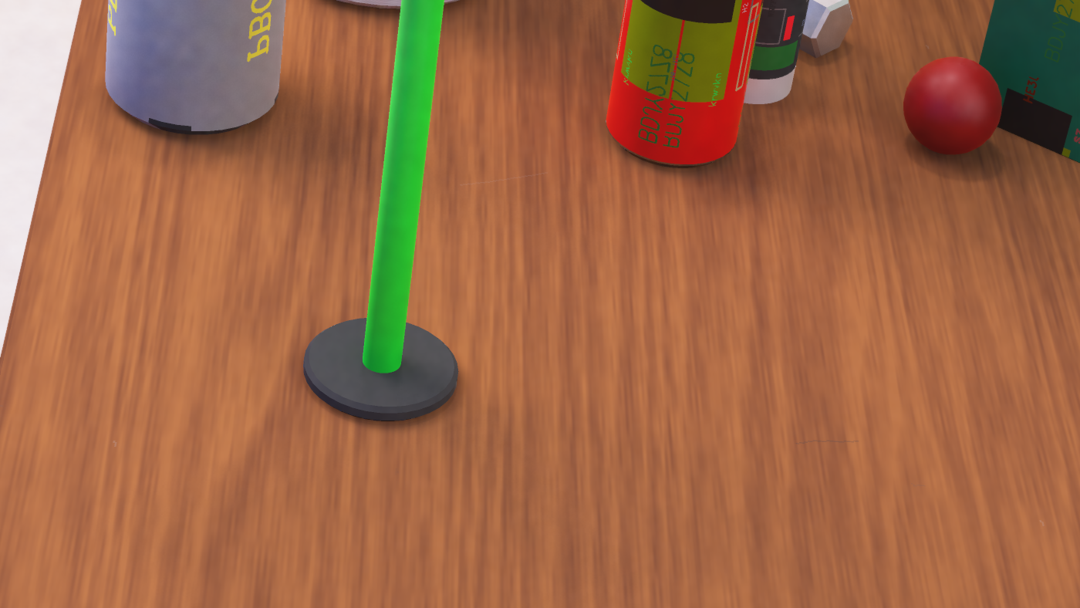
Guess how far the ball seen at (952, 106) is from the lens.
[A] 0.52 m [B] 1.42 m [C] 0.86 m
-> [B] 1.42 m
Is pixel (852, 5) in excess of 0.6 m from the lens?
[A] Yes [B] No
-> [A] Yes
For this image, determine the depth of pixel (392, 260).
[A] 0.58 m [B] 2.50 m [C] 1.20 m [D] 0.28 m
-> [C] 1.20 m
Where along the depth axis is pixel (171, 98), counting from the camera?
[A] 5.95 m [B] 2.85 m [C] 0.66 m [D] 1.37 m
-> [D] 1.37 m
Need to know the nearer one: pixel (57, 79) or pixel (953, 461).
[A] pixel (57, 79) [B] pixel (953, 461)
-> [B] pixel (953, 461)
